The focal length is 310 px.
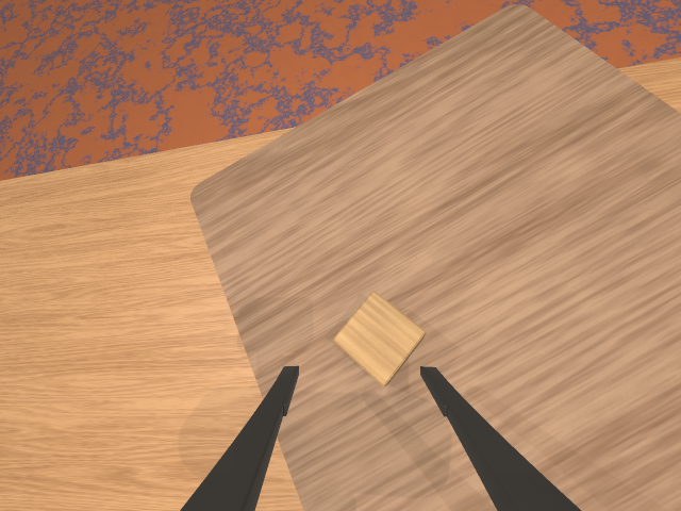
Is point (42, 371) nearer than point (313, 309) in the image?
No

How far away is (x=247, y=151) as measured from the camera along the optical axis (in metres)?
0.307

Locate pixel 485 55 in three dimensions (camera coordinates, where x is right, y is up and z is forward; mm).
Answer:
(134, 184, 288)

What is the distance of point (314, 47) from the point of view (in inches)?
65.33

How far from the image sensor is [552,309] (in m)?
0.205

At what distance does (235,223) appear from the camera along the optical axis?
0.279 meters

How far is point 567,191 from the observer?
0.230 meters

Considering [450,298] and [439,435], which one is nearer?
[439,435]

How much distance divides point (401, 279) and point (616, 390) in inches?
5.55

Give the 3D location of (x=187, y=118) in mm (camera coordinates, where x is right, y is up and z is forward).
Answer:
(-815, 729, 1665)

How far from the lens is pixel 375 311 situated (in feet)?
0.618

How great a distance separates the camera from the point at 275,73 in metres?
1.649

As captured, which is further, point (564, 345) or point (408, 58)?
point (408, 58)

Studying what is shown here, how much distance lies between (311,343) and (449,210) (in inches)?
5.77

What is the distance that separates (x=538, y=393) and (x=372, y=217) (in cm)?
16.2

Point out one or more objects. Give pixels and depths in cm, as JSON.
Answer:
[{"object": "cube", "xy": [379, 338], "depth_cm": 18.2}]

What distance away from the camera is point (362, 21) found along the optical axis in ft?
5.424

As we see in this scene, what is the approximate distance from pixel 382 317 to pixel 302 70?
5.757 feet
